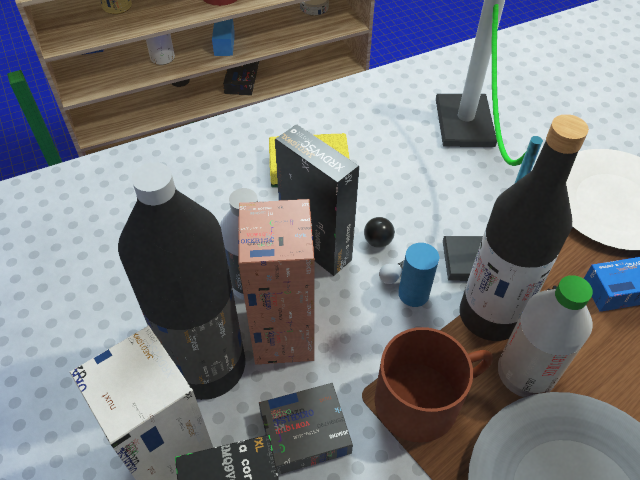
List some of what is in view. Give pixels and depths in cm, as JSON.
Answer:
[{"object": "bulb", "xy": [391, 272], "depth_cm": 77.9}]

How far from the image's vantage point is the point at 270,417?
0.663m

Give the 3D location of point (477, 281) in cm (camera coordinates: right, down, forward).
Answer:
(17.1, 4.5, 69.4)

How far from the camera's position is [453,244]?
0.815m

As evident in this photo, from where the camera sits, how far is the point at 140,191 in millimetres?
476

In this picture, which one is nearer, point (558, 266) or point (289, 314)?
point (289, 314)

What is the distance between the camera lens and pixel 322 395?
67.8 cm

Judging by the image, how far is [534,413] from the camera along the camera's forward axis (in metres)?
0.679

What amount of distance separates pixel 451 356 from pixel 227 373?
0.239m

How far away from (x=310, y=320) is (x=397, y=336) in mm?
91

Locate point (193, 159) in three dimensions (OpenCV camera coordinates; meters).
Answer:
(-0.184, -0.117, 0.927)

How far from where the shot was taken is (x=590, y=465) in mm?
656

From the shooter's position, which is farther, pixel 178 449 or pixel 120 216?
pixel 120 216

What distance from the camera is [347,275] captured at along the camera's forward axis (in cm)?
80.5

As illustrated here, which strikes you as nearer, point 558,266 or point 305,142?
point 305,142

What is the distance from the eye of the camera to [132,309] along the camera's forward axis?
0.773 meters

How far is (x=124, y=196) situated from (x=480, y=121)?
529 mm

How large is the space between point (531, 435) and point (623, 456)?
9.3 cm
